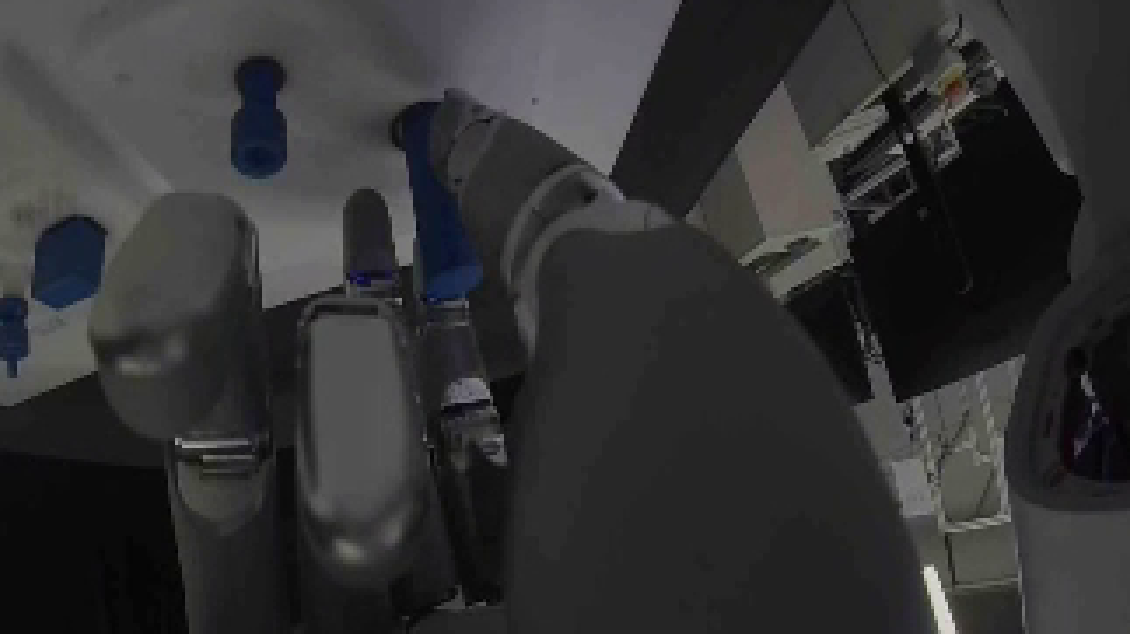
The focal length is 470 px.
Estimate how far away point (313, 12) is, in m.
0.090
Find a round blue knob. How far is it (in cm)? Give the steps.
Position in the image: (257, 131)
Edge pixels: (258, 61), (258, 176)
Size in pixels = 176 − 61 = 115 px
Real size ≈ 2.2 cm
Depth = focal length × real size / size in pixels = 470 × 2.2 / 115 = 9.0 cm
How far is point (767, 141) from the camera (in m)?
1.423
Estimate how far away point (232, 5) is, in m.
0.079
